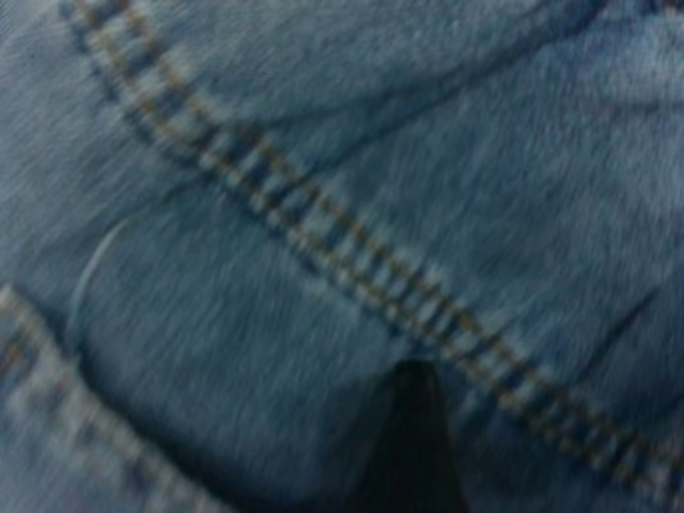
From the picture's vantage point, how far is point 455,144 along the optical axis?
12.2cm

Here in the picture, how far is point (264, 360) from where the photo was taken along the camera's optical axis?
12.2 centimetres

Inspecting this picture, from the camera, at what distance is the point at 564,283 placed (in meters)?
0.12

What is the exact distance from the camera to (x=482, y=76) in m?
0.12

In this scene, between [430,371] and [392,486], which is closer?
[392,486]

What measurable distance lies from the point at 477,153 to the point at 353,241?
2.8 cm

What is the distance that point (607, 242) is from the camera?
0.387 ft

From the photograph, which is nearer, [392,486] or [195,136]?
[392,486]

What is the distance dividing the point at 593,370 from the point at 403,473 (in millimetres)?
47

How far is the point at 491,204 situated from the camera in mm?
120

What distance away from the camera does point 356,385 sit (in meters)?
0.12

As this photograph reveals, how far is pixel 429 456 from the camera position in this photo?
92 millimetres

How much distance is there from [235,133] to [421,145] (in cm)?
3.5

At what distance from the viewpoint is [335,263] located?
122 mm

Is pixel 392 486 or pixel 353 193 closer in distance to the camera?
pixel 392 486

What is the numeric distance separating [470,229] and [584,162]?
0.02 metres

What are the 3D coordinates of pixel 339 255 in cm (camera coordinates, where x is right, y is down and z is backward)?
(-0.2, -0.2, -12.1)

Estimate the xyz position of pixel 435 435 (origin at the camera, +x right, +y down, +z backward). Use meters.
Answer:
(0.013, 0.026, -0.099)

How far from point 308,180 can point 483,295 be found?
0.04 meters

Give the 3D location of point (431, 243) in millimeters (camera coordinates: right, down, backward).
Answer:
(15, -4, -120)
